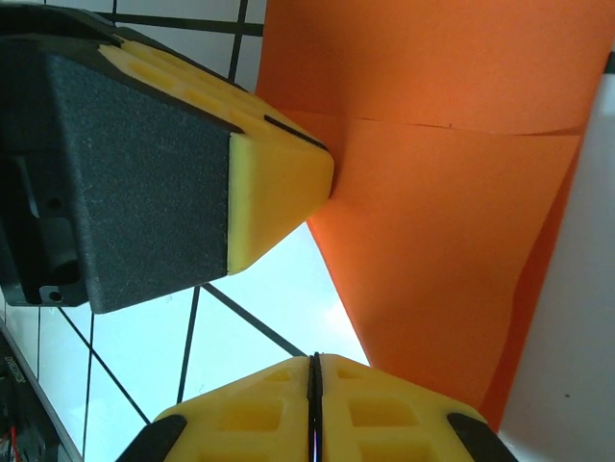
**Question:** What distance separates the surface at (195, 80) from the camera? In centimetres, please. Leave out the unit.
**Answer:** 9.6

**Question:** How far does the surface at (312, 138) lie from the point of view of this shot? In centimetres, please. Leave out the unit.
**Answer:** 11.3

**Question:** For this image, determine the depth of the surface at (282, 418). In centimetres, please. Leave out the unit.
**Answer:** 6.4

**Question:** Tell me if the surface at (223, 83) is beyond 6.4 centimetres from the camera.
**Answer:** Yep

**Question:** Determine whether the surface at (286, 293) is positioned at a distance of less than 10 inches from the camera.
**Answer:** Yep

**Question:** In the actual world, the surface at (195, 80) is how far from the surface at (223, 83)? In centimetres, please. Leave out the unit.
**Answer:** 1.9

